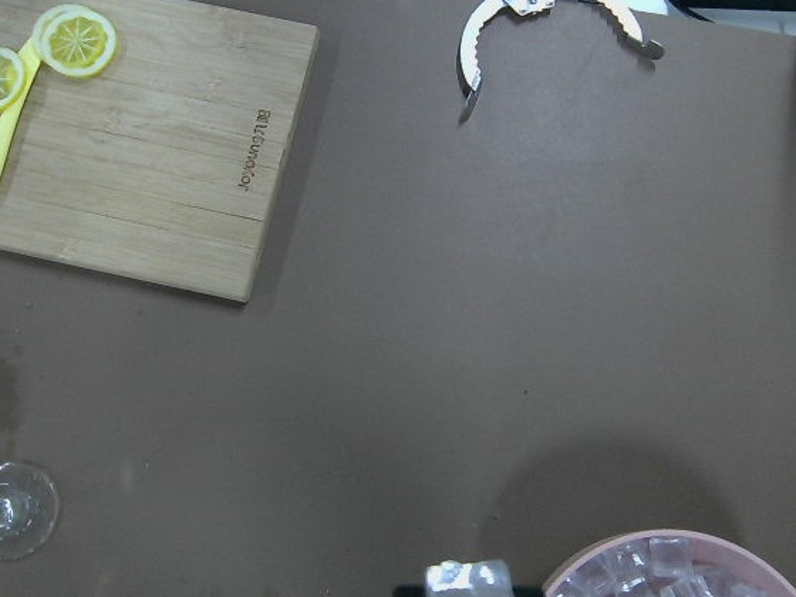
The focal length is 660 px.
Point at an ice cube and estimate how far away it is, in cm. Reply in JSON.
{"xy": [671, 552], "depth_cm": 41.4}
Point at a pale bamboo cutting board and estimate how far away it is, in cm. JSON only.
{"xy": [144, 171], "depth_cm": 52.8}
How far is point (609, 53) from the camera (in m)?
0.569
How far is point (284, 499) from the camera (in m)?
0.491
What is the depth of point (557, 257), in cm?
53.2
